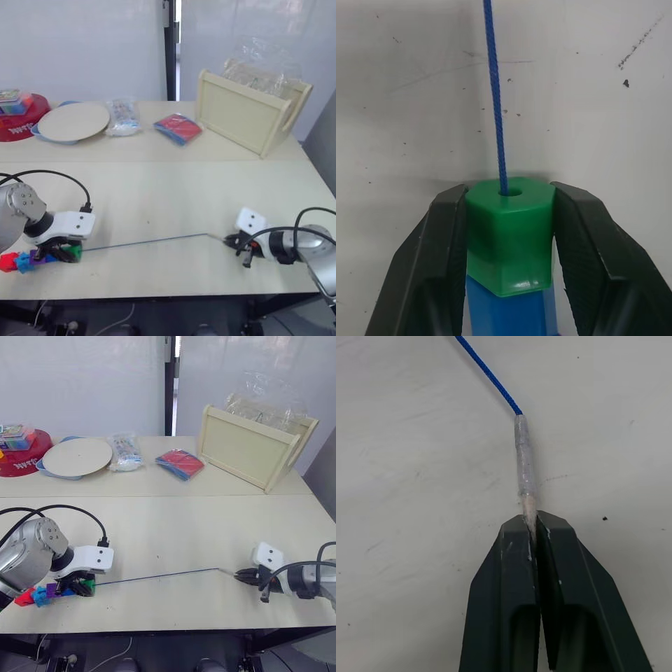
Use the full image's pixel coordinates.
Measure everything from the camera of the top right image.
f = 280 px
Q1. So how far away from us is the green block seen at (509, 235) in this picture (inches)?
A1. 3.2 in

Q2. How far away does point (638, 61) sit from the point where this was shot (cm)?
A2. 10.1 cm

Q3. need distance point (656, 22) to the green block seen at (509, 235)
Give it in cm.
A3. 9.0 cm

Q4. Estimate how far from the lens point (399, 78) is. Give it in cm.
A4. 9.3 cm

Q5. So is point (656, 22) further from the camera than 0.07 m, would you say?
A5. yes

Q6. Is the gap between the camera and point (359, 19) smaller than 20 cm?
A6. yes

